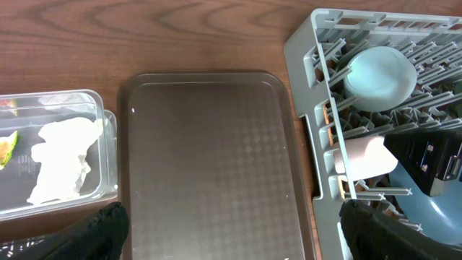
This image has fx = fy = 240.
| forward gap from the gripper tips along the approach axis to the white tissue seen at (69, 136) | 21.9 cm. |
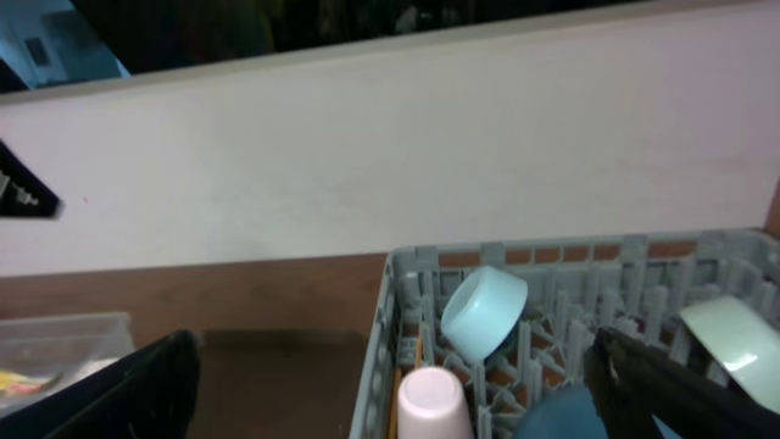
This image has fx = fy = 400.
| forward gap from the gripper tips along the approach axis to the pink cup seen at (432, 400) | 16.8 cm. |
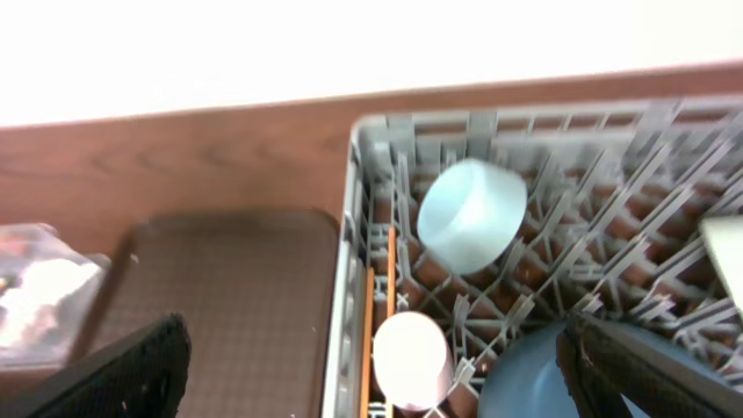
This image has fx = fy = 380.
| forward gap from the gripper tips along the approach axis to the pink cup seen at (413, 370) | 13.4 cm. |
